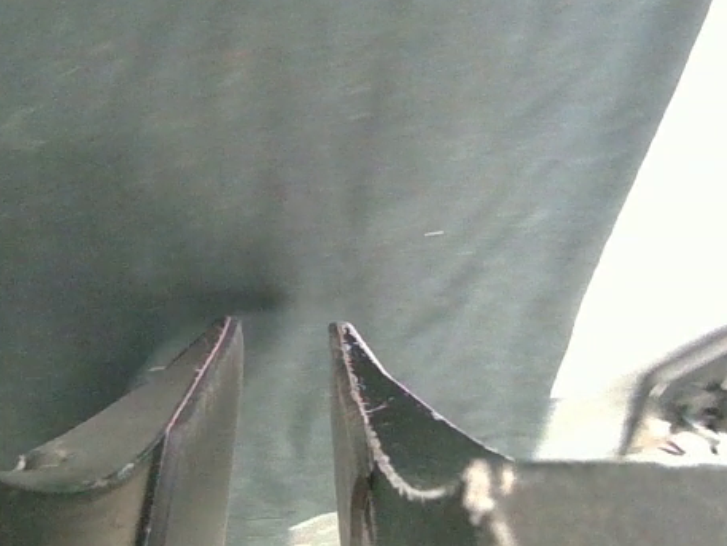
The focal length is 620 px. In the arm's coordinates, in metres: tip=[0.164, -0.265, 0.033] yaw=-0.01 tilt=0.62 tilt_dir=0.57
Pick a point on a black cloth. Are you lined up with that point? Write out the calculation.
Black cloth: pixel (132, 93)
Spot straight below the gripper: (246, 289)
Error right in the image ≈ -0.023 m
Error up in the image ≈ 0.057 m
Image right, in the arm's axes = (cos(yaw), sin(yaw)) = (cos(-0.01), sin(-0.01)) = (1.000, -0.010)
Image up, in the arm's axes = (-sin(yaw), cos(yaw)) = (0.010, 1.000)
Move = error right × image right + error up × image up = -0.023 × (1.000, -0.010) + 0.057 × (0.010, 1.000) = (-0.022, 0.057) m
New position = tip + move = (0.164, -0.265) + (-0.022, 0.057) = (0.142, -0.208) m
Distance to move = √((-0.022)² + 0.057²) = 0.061 m
Lined up (within 0.02 m)? 0.061 ≥ 0.02, so no
